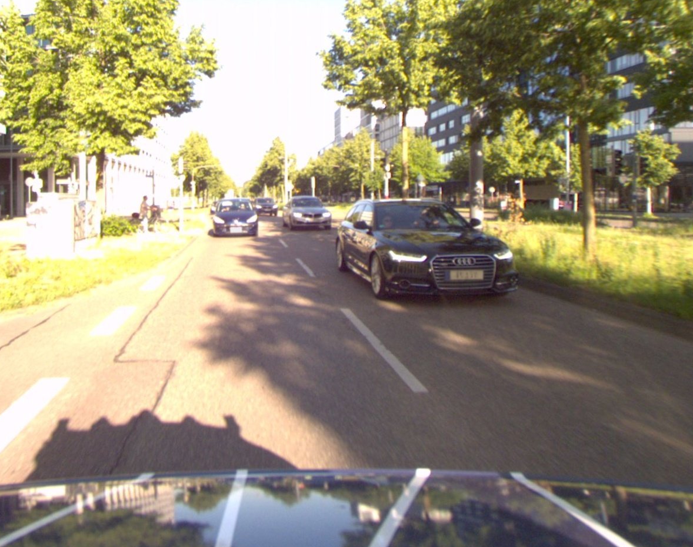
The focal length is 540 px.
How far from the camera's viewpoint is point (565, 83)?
29.3 feet

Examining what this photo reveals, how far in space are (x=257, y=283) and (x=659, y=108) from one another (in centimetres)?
1952

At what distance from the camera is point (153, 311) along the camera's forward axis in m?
7.72

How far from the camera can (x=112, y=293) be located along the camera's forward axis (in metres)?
9.00

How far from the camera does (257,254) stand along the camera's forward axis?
1475 cm

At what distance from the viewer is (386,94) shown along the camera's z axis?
17.3m

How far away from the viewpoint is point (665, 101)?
22374mm

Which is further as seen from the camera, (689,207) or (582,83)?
(689,207)

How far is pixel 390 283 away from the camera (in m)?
8.47

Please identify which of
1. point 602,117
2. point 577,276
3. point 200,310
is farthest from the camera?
point 577,276

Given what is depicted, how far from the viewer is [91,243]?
14747mm

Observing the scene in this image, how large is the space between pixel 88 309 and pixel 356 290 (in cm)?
442

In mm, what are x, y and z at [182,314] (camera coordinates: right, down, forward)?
(-2425, 603, 7540)

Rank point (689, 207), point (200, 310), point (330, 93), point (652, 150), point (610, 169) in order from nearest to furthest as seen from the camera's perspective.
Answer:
point (200, 310) < point (330, 93) < point (610, 169) < point (652, 150) < point (689, 207)

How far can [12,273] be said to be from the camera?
920cm

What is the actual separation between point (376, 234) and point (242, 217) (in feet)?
36.3

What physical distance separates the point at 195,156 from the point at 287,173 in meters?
12.7

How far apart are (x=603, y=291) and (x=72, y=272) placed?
9432mm

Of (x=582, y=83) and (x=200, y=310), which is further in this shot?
(x=582, y=83)

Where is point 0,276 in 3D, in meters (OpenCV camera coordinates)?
(-6.26, 0.12, 8.72)

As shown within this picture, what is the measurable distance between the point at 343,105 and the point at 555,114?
34.7 feet

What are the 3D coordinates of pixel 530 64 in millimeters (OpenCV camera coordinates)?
(2689, -3192, 8471)

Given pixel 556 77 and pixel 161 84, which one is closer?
pixel 556 77
